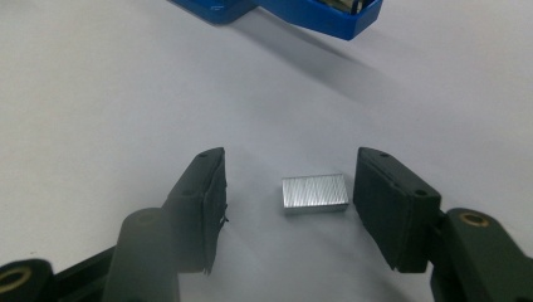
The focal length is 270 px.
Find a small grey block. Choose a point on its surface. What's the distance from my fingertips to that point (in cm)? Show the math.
Where the fingertips would meet: pixel (287, 166), depth: about 11.2 cm
Small grey block: pixel (313, 193), depth: about 10.5 cm
Forward = object depth - fingertip depth = 10.5 - 11.2 = -0.7 cm
Right of the fingertips: about 0.9 cm
Down from the fingertips: about 1.0 cm
Distance = sqrt(forward^2 + right^2 + down^2) = sqrt((-0.7)^2 + 0.9^2 + 1.0^2) = 1.5 cm
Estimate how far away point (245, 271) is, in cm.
9.7
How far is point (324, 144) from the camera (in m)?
0.122
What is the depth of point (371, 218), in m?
0.081
